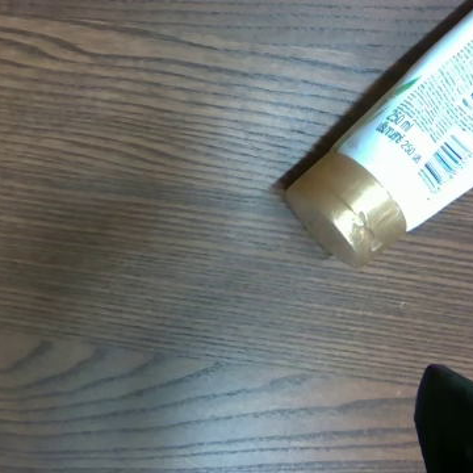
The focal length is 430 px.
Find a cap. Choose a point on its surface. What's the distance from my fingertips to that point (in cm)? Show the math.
Where the fingertips would meet: pixel (182, 389), depth ≈ 9.5 cm
Cap: pixel (344, 205), depth ≈ 16.8 cm
Ahead = object depth − fingertip depth = 16.8 − 9.5 = 7.3 cm
Right of the fingertips ≈ 6.3 cm
Down from the fingertips ≈ -4.7 cm
Total distance = √(ahead² + right² + down²) = √(7.3² + 6.3² + (-4.7)²) = 10.7 cm
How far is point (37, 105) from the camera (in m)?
0.212
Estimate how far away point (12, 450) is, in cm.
24.4
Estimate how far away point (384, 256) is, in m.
0.220
